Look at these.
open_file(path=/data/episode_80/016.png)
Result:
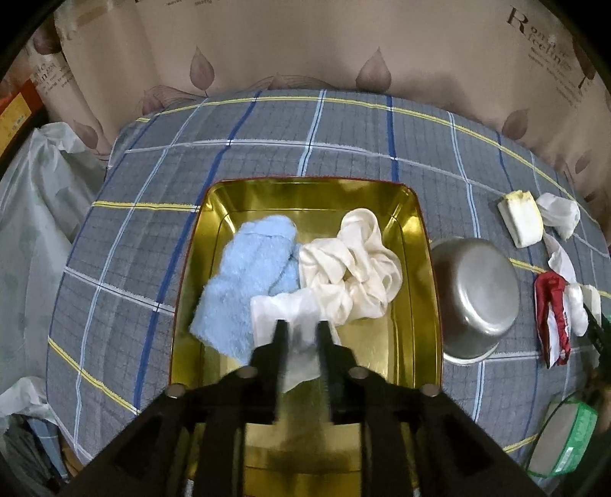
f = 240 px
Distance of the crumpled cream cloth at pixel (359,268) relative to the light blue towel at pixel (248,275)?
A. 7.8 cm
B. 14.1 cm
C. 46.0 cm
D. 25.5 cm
A
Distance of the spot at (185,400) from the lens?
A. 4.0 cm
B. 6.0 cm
B
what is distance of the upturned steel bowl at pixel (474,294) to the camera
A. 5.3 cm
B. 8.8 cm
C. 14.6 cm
C
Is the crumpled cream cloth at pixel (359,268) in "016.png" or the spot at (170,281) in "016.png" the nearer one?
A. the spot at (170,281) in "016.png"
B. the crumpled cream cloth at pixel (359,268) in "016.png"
B
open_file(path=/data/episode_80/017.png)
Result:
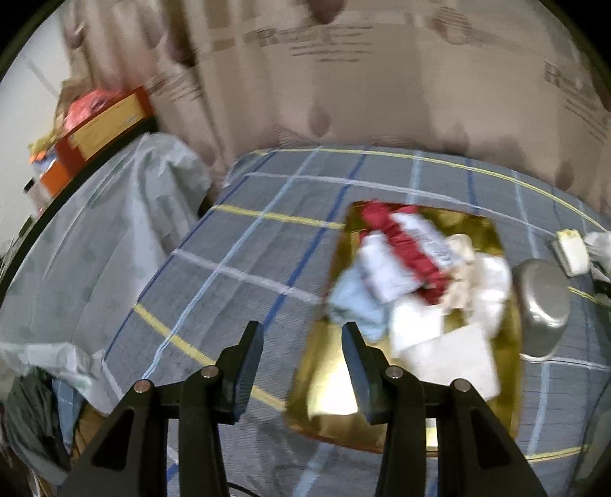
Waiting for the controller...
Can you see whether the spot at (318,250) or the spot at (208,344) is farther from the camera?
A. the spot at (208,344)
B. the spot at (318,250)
B
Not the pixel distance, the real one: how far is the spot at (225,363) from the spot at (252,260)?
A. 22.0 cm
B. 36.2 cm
A
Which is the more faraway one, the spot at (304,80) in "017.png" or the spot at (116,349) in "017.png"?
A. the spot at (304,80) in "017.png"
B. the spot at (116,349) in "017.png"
A
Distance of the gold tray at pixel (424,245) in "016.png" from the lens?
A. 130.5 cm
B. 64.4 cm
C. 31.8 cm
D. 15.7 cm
D
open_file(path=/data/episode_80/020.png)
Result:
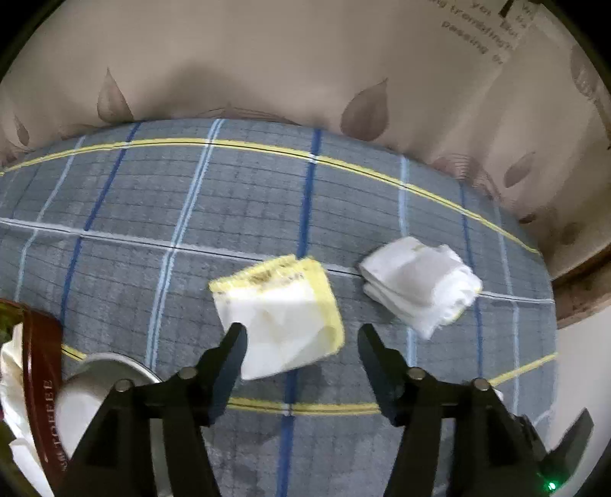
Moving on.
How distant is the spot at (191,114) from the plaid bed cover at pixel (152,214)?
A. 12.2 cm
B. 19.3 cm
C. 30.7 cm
A
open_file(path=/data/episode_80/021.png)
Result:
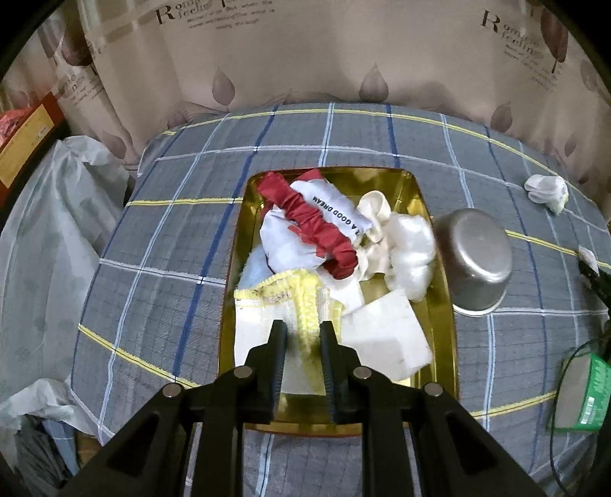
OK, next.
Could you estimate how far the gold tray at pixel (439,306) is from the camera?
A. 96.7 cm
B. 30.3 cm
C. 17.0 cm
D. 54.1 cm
C
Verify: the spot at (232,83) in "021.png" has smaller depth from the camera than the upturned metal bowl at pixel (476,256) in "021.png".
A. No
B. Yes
A
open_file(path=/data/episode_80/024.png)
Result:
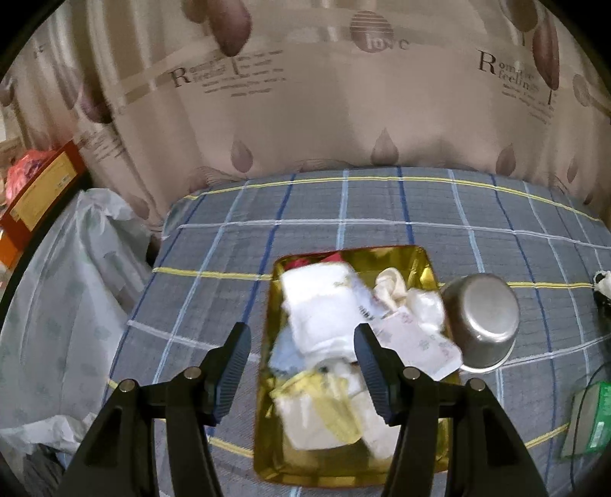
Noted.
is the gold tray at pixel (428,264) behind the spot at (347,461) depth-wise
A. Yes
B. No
A
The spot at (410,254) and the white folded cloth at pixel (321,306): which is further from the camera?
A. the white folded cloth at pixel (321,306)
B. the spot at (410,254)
B
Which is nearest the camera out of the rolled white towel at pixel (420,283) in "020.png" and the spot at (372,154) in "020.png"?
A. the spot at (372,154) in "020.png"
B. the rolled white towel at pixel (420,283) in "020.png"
B
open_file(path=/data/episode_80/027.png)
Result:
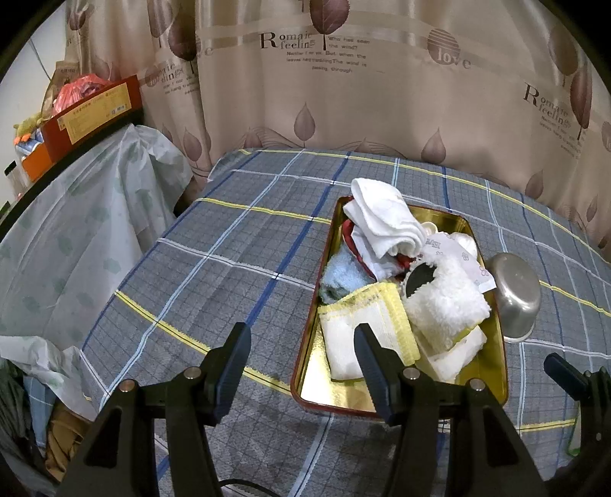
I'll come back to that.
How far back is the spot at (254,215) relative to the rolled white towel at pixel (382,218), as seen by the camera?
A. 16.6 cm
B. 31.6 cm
A
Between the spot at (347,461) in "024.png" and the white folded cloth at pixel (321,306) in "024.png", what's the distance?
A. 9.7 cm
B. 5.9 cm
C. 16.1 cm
C
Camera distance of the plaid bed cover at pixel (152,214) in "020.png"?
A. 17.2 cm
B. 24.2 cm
A
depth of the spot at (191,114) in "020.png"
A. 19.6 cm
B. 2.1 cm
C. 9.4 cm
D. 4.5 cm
A
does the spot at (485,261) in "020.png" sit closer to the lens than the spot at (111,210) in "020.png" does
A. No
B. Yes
A
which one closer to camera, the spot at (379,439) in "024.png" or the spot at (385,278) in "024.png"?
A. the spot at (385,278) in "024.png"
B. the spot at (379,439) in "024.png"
B
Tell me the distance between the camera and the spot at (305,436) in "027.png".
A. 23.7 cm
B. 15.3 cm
B
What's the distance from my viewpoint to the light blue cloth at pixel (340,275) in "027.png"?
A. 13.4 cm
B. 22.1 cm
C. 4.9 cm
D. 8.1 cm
B
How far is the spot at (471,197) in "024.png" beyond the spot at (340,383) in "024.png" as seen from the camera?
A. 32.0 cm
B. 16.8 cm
B
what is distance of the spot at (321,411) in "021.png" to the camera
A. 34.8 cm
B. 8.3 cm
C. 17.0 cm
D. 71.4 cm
C
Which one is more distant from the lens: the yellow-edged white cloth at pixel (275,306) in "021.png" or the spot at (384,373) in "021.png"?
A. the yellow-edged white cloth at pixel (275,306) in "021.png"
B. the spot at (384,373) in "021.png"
B
